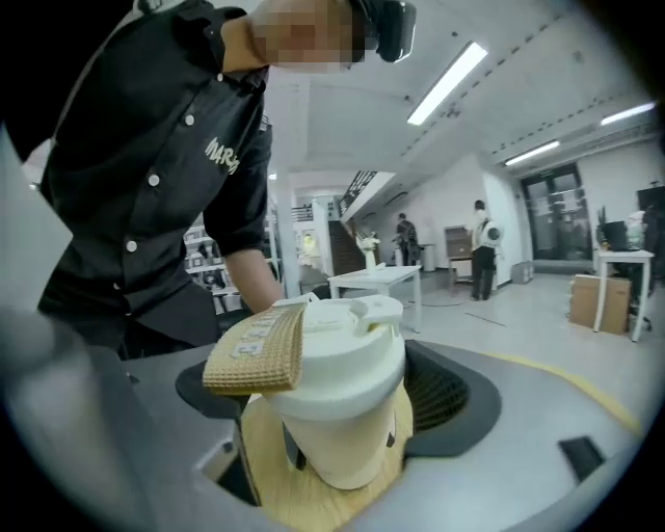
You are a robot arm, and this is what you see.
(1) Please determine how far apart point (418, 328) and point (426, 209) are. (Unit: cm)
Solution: Approximately 359 cm.
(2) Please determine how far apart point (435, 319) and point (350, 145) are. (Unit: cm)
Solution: Approximately 322 cm.
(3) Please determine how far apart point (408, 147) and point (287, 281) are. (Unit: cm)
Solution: Approximately 351 cm.
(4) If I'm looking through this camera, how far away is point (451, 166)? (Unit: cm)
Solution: Approximately 277 cm.
